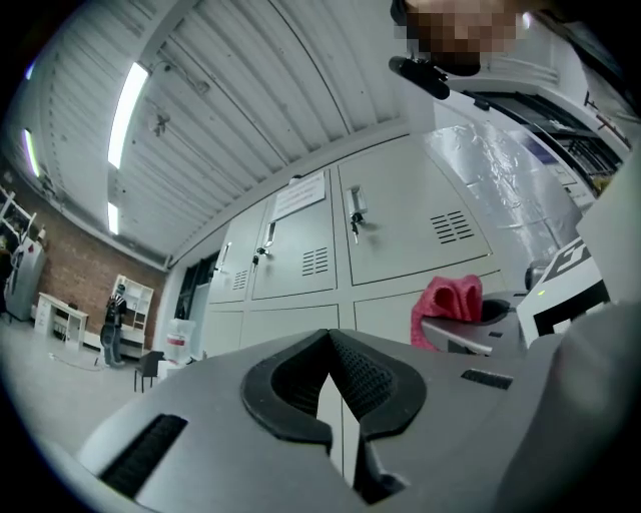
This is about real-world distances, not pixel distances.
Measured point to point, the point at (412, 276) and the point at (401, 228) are 9.8 centimeters apart.
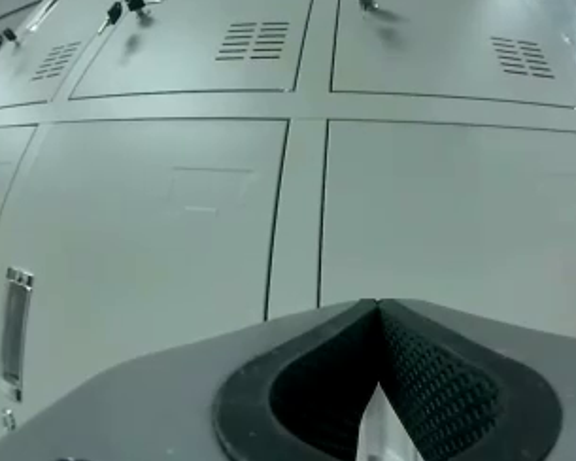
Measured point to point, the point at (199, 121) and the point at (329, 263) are 15.7 centimeters apart.
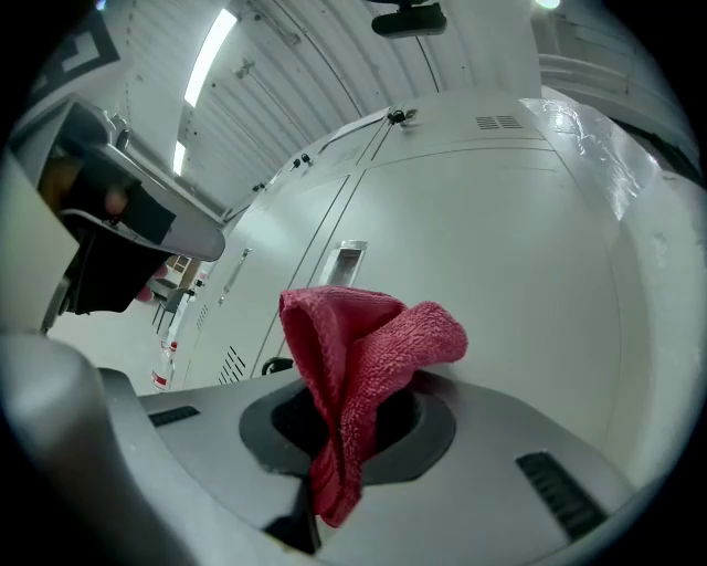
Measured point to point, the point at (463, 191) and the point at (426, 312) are 13.2 centimeters apart.
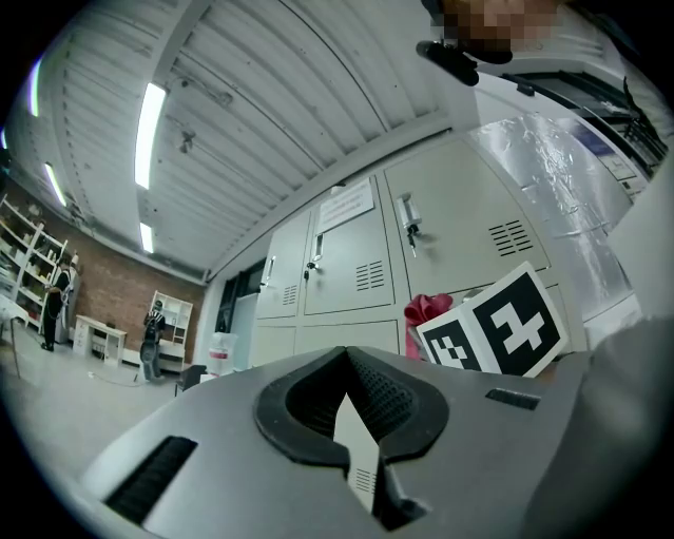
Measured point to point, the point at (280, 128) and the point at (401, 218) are 147.4 centimeters apart.
